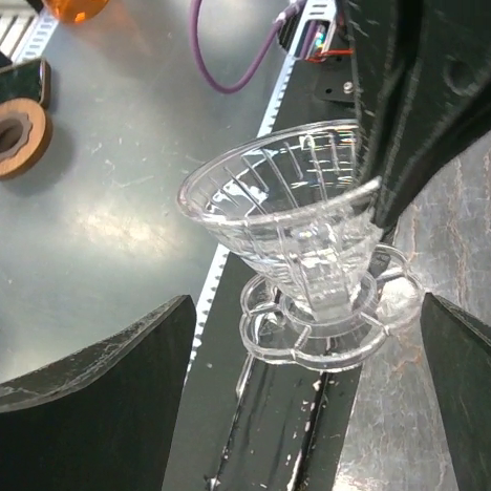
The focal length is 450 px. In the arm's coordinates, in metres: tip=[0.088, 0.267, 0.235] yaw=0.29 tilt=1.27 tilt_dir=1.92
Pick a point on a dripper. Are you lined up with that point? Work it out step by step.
Dripper: pixel (276, 196)
Going straight down, the gripper lands at: (331, 337)
Gap right in the image ≈ -0.027 m
Gap up in the image ≈ 0.072 m
Image right, in the arm's axes = (cos(yaw), sin(yaw)) = (cos(0.29), sin(0.29)) = (0.958, 0.286)
Image up, in the arm's axes = (-sin(yaw), cos(yaw)) = (-0.286, 0.958)
Move = gap right * image right + gap up * image up = -0.027 * (0.958, 0.286) + 0.072 * (-0.286, 0.958) = (-0.046, 0.061) m
Goal = tip + move = (0.088, 0.267) + (-0.046, 0.061) = (0.042, 0.328) m
Distance to move = sqrt((-0.046)^2 + 0.061^2) = 0.076 m
Lined up (within 0.02 m)? 0.076 >= 0.02, so no
